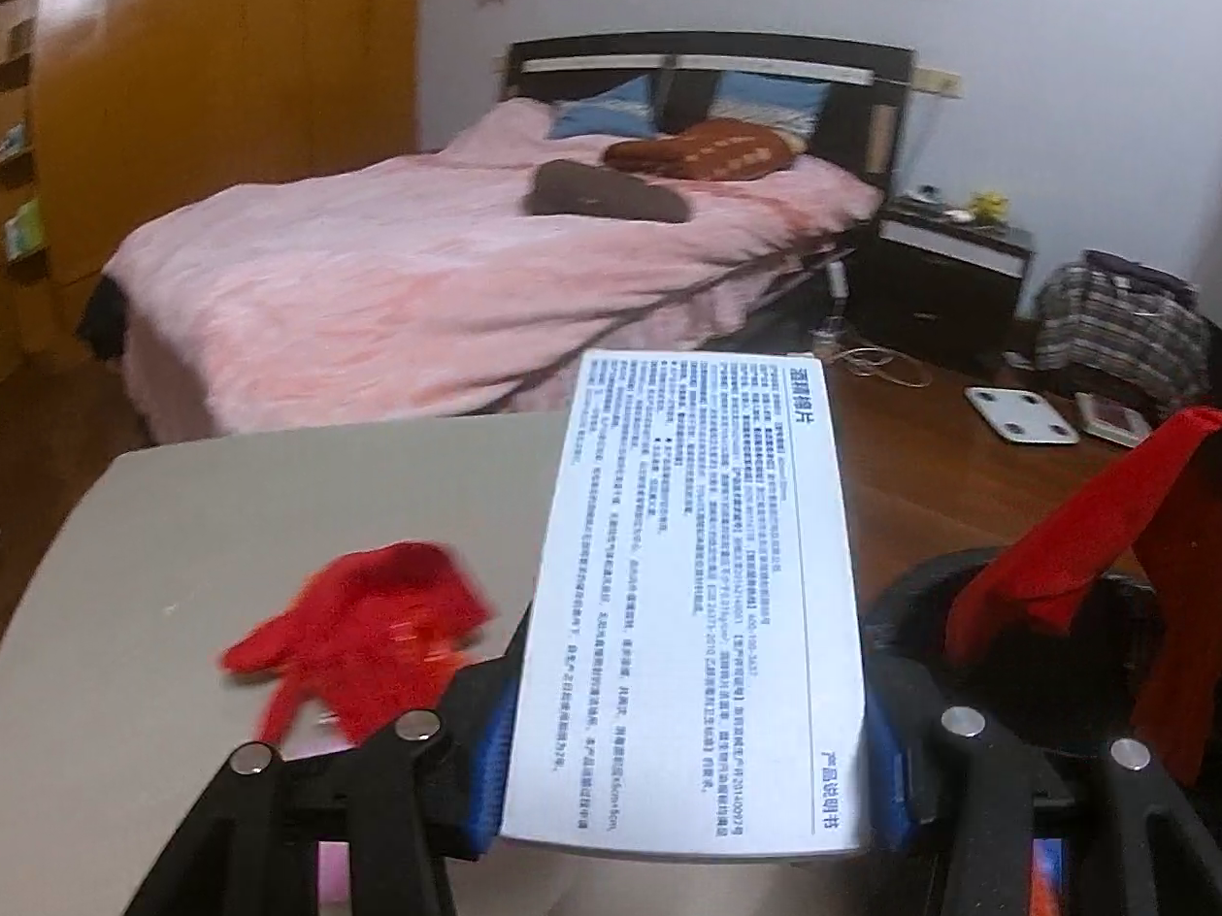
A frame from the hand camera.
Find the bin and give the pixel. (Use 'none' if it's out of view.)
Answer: x=911, y=599
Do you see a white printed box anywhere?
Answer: yes
